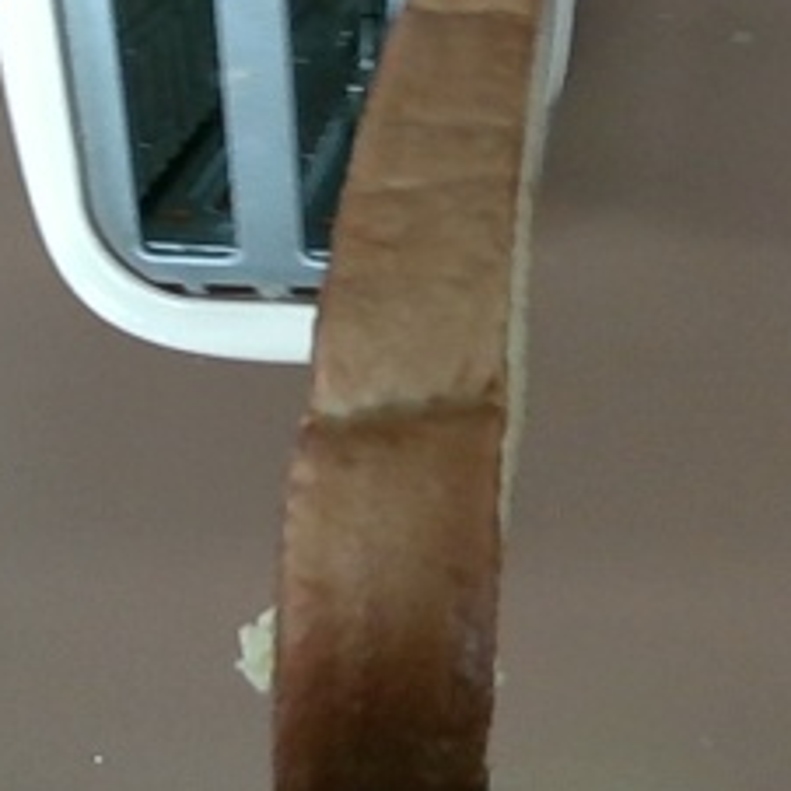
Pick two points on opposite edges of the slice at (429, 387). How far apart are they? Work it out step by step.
True size ≈ 2.0 cm
Endpoints: (314, 378), (520, 395)
Size in the image = √((520 − 314)² + (395 − 378)²) = 207 px
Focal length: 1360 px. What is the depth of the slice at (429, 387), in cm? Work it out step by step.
Distance = focal length × true size / size in the image = 1360 × 2.0 / 207 = 13.1 cm
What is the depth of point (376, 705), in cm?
11.8
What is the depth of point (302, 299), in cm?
34.9
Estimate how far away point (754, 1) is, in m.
0.463
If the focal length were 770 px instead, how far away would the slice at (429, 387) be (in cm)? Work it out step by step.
Distance = focal length × true size / size in the image = 770 × 2.0 / 207 = 7.4 cm
